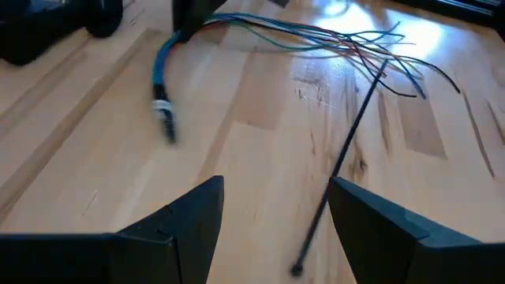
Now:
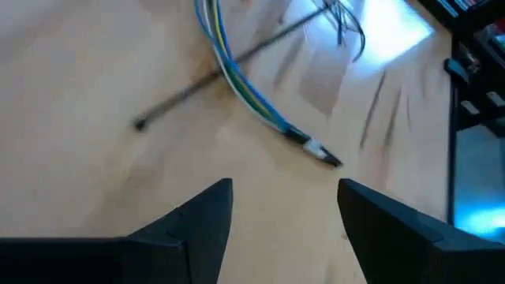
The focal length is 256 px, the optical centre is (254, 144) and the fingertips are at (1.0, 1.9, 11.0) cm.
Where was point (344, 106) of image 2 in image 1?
[452, 142]
